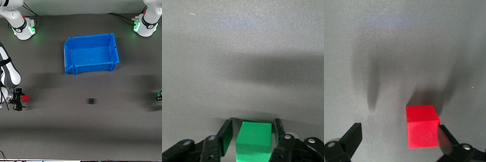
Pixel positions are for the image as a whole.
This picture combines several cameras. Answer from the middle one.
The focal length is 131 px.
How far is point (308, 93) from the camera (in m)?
0.137
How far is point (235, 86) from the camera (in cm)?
14.3
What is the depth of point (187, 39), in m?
0.132
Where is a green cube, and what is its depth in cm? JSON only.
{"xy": [254, 138], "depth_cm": 13.0}
